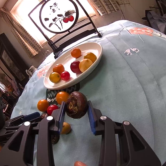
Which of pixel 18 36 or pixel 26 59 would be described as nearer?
pixel 18 36

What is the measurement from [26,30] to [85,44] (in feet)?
4.009

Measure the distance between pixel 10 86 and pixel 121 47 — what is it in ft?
10.278

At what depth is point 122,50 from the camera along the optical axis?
20.4cm

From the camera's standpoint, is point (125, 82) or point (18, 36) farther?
point (18, 36)

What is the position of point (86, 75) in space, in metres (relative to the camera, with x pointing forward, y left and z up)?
(0.200, -0.010, 0.018)

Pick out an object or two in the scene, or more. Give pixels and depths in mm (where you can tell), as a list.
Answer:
- dark water chestnut [77, 104]
- plate [98, 59]: 193 mm

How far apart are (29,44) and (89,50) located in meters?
1.242

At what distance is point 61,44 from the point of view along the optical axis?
1.715 ft

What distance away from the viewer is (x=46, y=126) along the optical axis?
5.8 centimetres

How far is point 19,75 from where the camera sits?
138.2cm

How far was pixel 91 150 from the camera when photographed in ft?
0.300

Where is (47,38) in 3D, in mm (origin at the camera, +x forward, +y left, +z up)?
(478, 260, 339)

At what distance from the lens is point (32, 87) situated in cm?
39.2

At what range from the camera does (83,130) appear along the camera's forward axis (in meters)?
0.125

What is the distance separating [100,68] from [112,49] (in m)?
0.097

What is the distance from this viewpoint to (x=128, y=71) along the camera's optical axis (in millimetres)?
152

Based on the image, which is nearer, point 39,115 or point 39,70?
point 39,115
